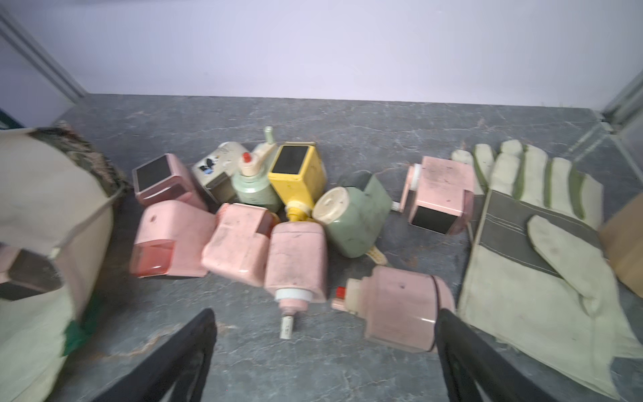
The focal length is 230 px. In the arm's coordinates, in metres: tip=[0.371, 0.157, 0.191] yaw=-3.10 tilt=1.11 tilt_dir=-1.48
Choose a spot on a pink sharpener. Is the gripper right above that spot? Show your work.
Pink sharpener: pixel (400, 306)
Where the gripper would land: (341, 356)
Error right in the image ~ 0.051 m
Error up in the image ~ 0.026 m
Image right, in the arm's axes = (cos(yaw), sin(yaw)) = (cos(-3.10), sin(-3.10)) = (-0.999, -0.042)
Image up, in the arm's axes = (-sin(yaw), cos(yaw)) = (0.042, -0.999)
Move = error right * image right + error up * image up = 0.051 * (-0.999, -0.042) + 0.026 * (0.042, -0.999) = (-0.050, -0.028) m
New position = tip + move = (0.371, 0.157) + (-0.050, -0.028) = (0.321, 0.129) m
Length of the move = sqrt((-0.050)**2 + (-0.028)**2) = 0.057 m
Lined up (within 0.02 m)? 0.057 >= 0.02, so no
